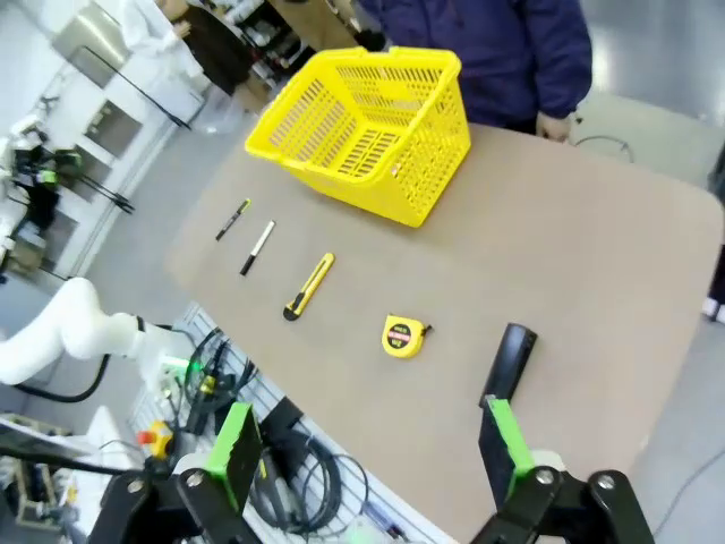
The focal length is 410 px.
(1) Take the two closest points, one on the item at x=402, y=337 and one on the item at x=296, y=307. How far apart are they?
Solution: approx. 6.9 inches
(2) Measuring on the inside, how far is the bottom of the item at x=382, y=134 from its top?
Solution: approx. 7.3 inches
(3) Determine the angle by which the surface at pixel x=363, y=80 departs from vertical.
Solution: approx. 8°
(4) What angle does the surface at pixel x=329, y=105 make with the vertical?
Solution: approx. 6°
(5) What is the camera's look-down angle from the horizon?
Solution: approx. 50°
